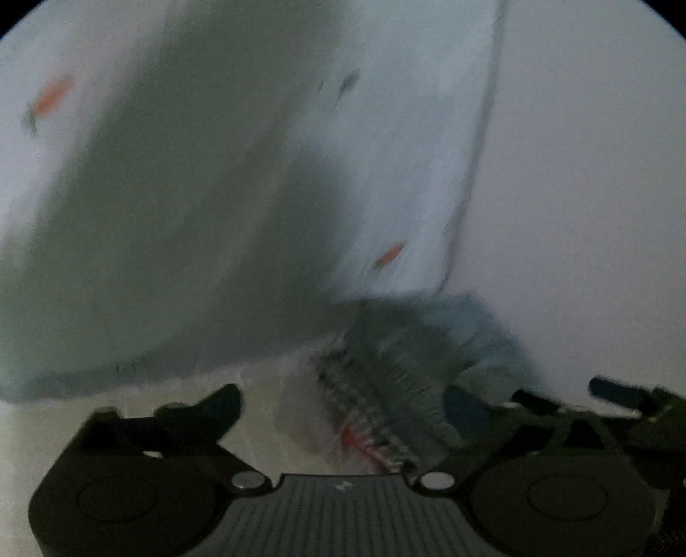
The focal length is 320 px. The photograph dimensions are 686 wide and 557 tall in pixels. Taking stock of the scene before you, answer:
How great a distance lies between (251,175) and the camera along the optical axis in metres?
0.336

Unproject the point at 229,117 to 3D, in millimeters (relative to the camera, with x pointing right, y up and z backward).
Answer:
(-118, 205, -279)

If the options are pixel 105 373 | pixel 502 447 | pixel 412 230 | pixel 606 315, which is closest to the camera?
pixel 502 447

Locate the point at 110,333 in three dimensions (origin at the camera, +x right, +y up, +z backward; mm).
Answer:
(-299, -27, -338)

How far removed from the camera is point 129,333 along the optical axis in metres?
0.357

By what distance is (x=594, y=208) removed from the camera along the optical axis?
251 mm

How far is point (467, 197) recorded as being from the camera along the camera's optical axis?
0.411m

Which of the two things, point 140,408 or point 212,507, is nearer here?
point 212,507

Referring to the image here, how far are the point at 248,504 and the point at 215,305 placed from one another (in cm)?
39.8

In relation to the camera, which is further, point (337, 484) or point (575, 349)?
point (575, 349)

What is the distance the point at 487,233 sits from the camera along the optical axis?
393 millimetres

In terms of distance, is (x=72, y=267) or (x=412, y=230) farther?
(x=412, y=230)

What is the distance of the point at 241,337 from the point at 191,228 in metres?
0.190

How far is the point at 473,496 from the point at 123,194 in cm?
36.7

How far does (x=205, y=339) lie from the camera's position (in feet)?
1.425

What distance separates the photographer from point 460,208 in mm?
427

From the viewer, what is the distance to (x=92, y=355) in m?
0.337

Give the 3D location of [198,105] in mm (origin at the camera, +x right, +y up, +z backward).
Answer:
(-144, 209, -253)

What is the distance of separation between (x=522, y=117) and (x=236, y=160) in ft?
1.154

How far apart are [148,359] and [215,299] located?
13.4cm

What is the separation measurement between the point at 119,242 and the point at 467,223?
0.447 metres

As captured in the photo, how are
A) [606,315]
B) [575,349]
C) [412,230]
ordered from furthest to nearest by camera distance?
1. [412,230]
2. [575,349]
3. [606,315]

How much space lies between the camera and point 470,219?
41.4cm
